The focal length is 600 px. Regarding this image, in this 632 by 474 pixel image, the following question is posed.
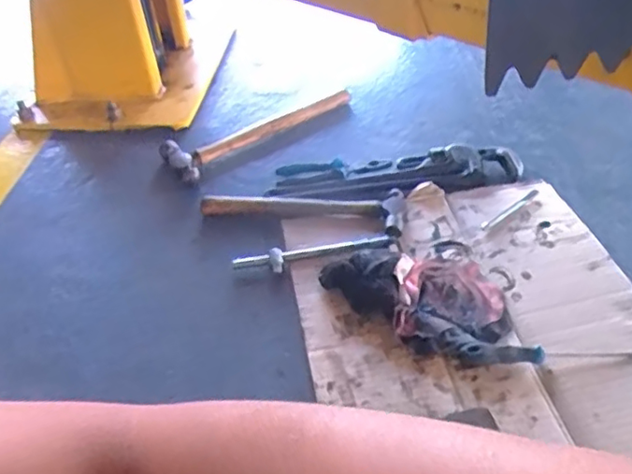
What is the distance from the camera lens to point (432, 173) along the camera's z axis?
101.2 cm

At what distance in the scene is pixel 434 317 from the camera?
797mm

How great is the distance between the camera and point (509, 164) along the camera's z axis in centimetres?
102.3

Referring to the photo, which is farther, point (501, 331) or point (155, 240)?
point (155, 240)

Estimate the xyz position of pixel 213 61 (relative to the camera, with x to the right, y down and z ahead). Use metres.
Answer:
(-0.253, -0.436, 1.440)

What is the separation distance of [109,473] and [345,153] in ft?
2.97

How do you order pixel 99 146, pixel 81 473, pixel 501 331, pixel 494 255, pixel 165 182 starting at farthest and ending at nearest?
pixel 99 146 > pixel 165 182 > pixel 494 255 > pixel 501 331 > pixel 81 473

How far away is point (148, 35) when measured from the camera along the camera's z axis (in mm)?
1371

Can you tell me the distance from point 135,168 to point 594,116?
0.87 metres

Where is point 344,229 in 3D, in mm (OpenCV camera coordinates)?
(44, -13, 939)

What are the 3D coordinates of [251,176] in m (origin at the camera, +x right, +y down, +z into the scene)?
(-0.116, -0.110, 1.066)

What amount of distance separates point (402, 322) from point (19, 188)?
0.77m

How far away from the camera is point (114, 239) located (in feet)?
3.18

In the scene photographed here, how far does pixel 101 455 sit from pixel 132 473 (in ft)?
0.04

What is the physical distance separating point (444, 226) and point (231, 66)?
65.3cm

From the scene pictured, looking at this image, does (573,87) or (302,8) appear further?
(302,8)

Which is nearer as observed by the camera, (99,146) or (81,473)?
(81,473)

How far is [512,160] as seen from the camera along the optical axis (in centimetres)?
102.8

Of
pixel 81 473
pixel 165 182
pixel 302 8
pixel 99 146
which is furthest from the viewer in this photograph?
pixel 302 8

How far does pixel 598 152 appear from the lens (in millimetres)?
1068

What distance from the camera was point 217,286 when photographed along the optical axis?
0.89 m

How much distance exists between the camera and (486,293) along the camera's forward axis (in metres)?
0.84

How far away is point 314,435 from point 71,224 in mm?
887
